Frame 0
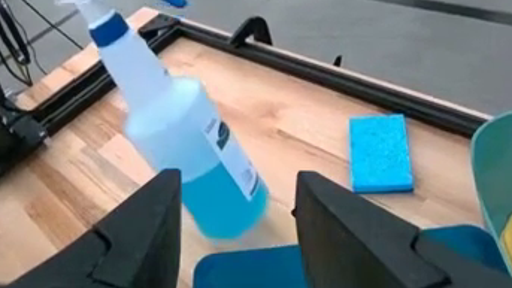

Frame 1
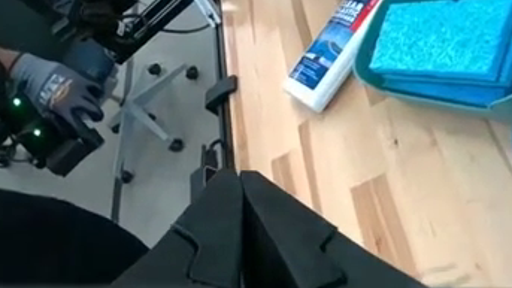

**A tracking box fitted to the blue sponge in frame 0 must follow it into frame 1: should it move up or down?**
Up

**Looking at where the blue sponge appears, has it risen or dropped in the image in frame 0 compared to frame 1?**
Dropped

